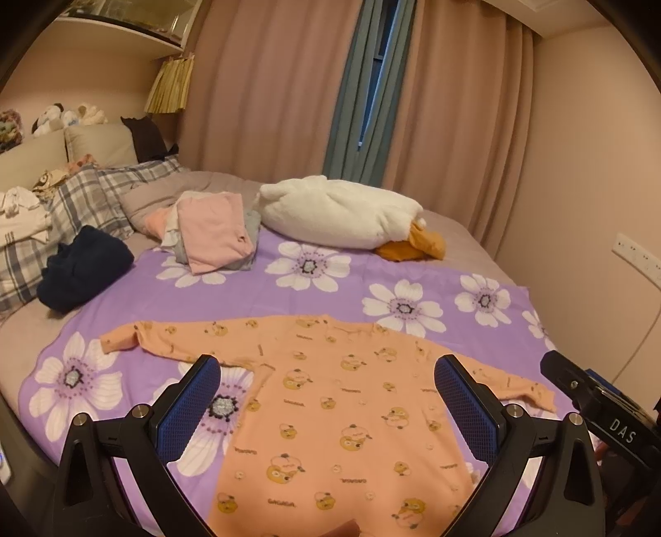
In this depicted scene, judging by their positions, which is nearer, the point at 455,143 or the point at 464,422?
the point at 464,422

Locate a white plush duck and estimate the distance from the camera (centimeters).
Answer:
(338, 215), 70.5 centimeters

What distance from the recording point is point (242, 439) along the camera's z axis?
0.27 meters

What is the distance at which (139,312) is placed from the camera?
1.425 feet

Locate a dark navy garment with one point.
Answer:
(82,266)

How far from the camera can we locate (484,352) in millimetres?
506

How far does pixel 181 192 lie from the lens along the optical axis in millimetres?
963

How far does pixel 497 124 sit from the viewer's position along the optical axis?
1.04 metres

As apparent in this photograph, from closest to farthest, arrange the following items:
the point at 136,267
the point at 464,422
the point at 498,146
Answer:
the point at 464,422, the point at 136,267, the point at 498,146

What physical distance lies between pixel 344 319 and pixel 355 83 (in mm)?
1359

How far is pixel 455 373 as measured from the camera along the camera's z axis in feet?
0.30

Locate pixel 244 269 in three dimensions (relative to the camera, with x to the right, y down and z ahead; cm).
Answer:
(-23.2, -2.8, 67.7)

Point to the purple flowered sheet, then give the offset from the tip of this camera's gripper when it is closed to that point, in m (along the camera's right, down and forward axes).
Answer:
(330, 285), offset (0.005, -0.021, 0.550)

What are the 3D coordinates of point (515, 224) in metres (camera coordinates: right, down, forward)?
(1.145, -0.338, 1.235)

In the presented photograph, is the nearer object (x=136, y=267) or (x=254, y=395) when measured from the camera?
(x=254, y=395)

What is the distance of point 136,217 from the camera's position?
764 mm

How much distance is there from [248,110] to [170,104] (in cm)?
56.0

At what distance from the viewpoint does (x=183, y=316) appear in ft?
1.51

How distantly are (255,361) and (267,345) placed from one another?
45mm

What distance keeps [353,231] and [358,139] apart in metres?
0.91

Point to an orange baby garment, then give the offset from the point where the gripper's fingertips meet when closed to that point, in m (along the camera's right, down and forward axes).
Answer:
(330, 396), offset (0.003, 0.145, 0.234)
